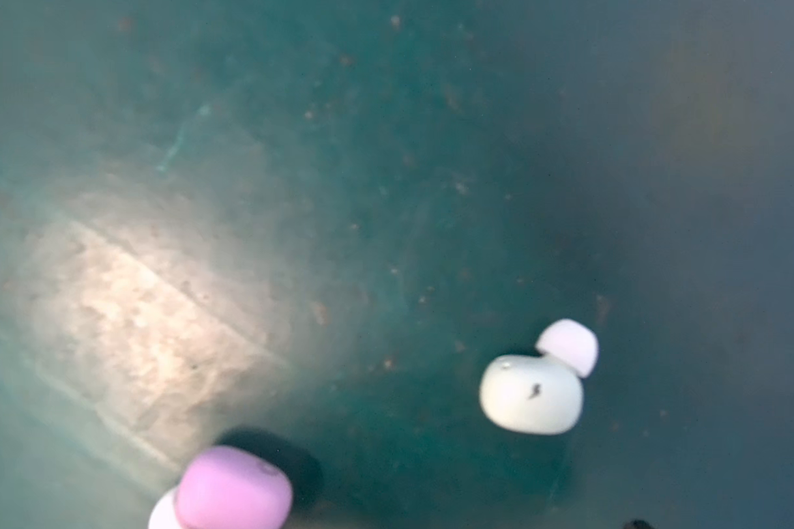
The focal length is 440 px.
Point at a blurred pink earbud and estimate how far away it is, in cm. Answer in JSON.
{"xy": [233, 506], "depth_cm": 8.5}
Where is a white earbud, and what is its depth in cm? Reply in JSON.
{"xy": [533, 396], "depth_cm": 9.3}
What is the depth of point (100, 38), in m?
0.083
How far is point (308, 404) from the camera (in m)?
0.096
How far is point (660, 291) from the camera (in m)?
0.107
